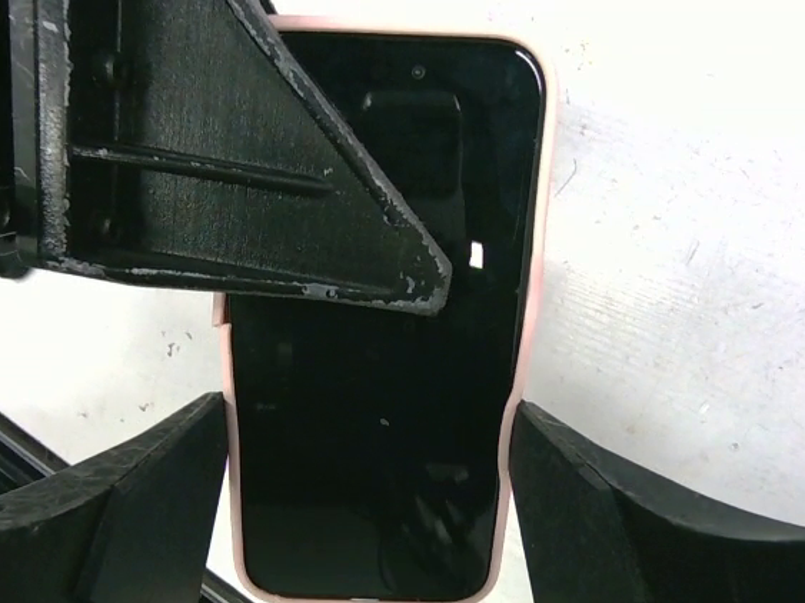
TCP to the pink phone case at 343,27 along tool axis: 3.9 centimeters.
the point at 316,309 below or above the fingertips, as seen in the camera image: Above.
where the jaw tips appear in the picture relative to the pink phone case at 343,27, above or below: Below.
